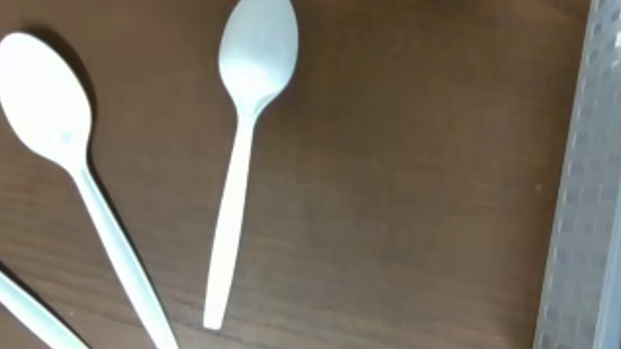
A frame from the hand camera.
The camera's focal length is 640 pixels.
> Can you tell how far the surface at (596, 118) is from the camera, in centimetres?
The camera is 28.5 cm from the surface at (596, 118).
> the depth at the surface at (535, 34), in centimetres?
It's roughly 31.5 cm from the lens.
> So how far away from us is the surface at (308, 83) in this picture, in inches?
That's 12.2 in.
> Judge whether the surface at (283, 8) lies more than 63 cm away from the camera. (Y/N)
N.
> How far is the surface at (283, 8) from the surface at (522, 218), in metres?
Roughly 0.155 m in a straight line.
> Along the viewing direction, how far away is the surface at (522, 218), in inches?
12.2 in from the camera.
